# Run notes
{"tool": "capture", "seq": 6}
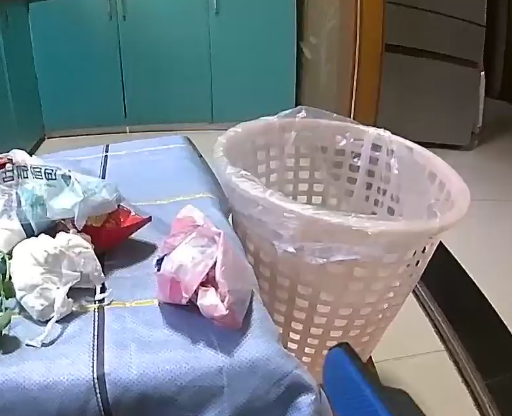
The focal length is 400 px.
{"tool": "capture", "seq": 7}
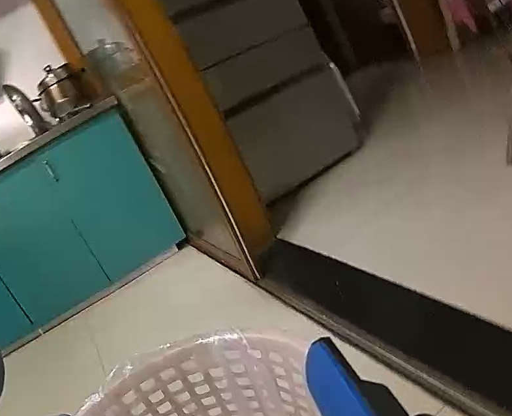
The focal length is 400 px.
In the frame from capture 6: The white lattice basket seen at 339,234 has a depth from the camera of 31.4 cm.
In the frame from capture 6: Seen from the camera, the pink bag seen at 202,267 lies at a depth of 24.5 cm.
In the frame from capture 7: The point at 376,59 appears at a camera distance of 410.9 cm.
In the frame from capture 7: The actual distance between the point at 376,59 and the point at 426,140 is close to 259.1 cm.
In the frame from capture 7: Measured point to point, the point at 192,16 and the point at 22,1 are 109.4 cm apart.
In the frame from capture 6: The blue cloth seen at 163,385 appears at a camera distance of 22.6 cm.
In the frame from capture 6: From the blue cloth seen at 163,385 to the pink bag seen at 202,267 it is 7.8 cm.
